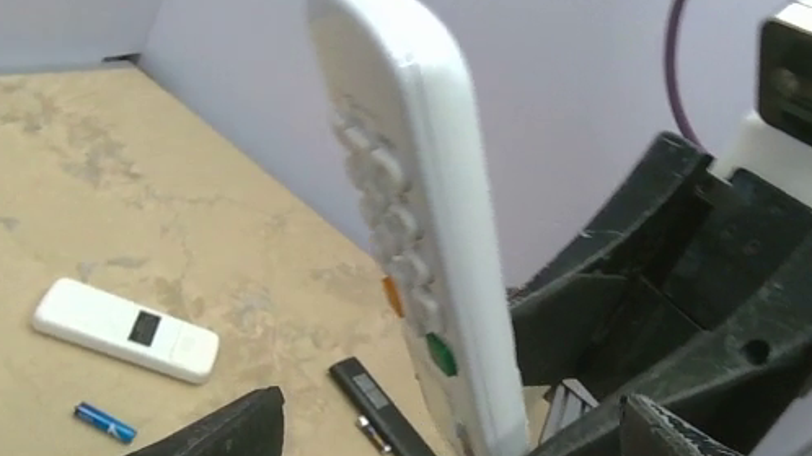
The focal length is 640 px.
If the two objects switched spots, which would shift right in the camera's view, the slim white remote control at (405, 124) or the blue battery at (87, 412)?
The blue battery
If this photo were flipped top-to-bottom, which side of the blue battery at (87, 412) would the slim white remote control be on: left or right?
Right
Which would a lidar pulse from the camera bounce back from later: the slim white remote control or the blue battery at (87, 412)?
The blue battery
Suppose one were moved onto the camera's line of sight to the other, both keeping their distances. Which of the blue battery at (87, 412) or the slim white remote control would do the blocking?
The slim white remote control
